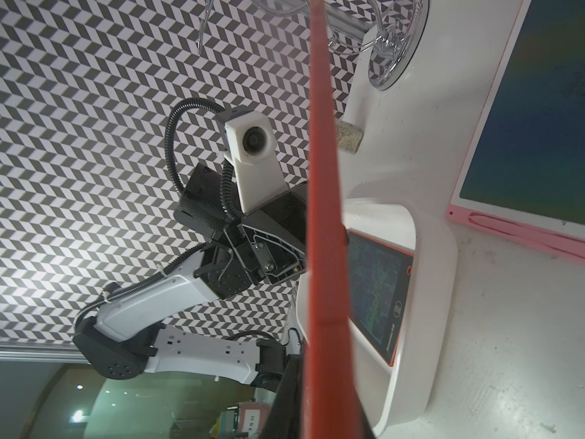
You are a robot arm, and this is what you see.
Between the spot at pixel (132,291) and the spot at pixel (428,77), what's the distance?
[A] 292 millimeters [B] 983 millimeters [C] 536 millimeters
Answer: [C]
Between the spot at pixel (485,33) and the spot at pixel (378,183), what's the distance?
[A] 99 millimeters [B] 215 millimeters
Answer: [B]
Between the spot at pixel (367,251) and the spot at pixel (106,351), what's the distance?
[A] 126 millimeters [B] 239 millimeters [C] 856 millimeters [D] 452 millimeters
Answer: [D]
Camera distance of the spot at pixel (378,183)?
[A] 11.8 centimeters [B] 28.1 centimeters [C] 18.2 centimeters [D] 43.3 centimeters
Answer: [D]
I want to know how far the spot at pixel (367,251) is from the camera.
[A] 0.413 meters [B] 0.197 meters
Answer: [A]
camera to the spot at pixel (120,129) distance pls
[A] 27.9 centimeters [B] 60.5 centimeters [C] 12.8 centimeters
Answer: [B]
